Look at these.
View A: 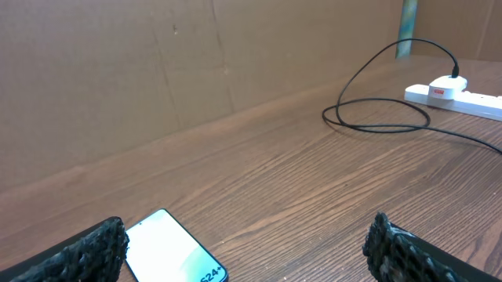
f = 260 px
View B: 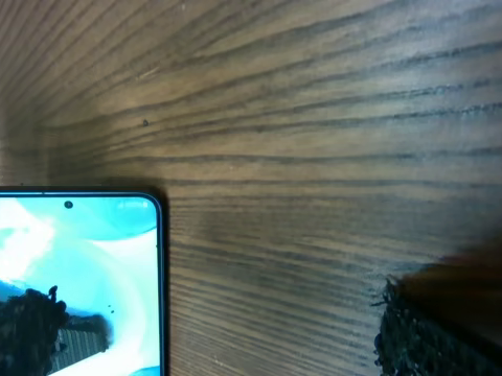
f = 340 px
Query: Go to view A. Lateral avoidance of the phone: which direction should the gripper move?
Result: right
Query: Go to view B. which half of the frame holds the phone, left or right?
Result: left
